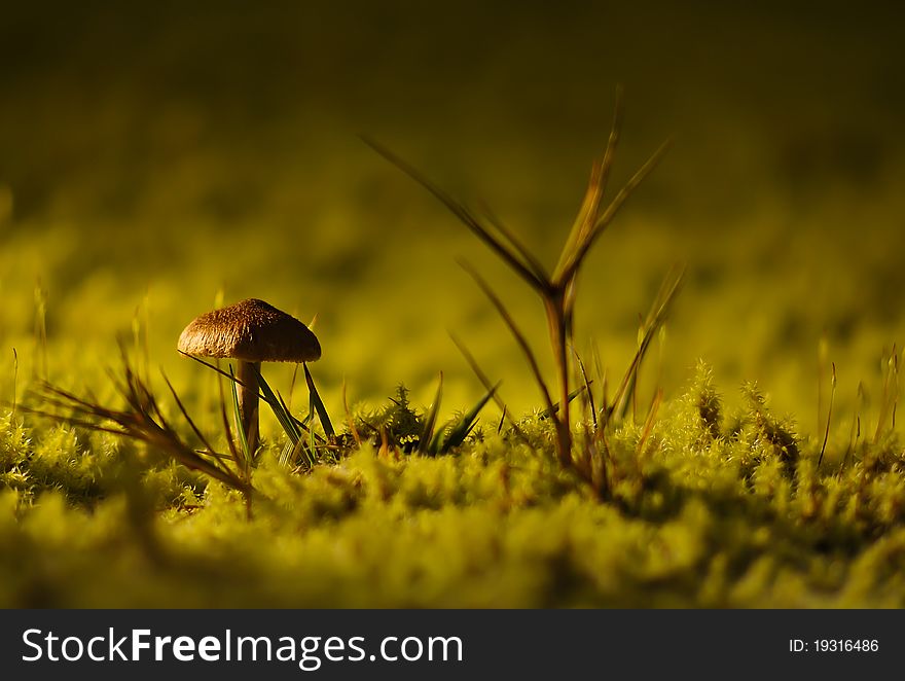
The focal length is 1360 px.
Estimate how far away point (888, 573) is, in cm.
16.2
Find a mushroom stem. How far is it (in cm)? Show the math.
Location: (249, 401)
Edge pixels: (247, 362), (251, 456)
Apparent span = sqrt((251 - 247)**2 + (456 - 362)**2) = 94 px
True span ~ 1.4 cm
Distance = focal length * true span / apparent span = 1360 * 1.4 / 94 = 20.3 cm
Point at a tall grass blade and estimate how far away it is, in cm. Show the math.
Location: (459, 427)
Edge pixels: (431, 453), (499, 384)
Apparent span = sqrt((499 - 431)**2 + (453 - 384)**2) = 97 px
True span ~ 1.3 cm
Distance = focal length * true span / apparent span = 1360 * 1.3 / 97 = 18.2 cm
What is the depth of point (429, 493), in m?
0.173
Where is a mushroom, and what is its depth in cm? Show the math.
Location: (249, 348)
Edge pixels: (200, 315), (313, 360)
Apparent span = sqrt((313 - 200)**2 + (360 - 315)**2) = 122 px
True span ~ 1.7 cm
Distance = focal length * true span / apparent span = 1360 * 1.7 / 122 = 19.0 cm
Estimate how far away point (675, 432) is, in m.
0.198
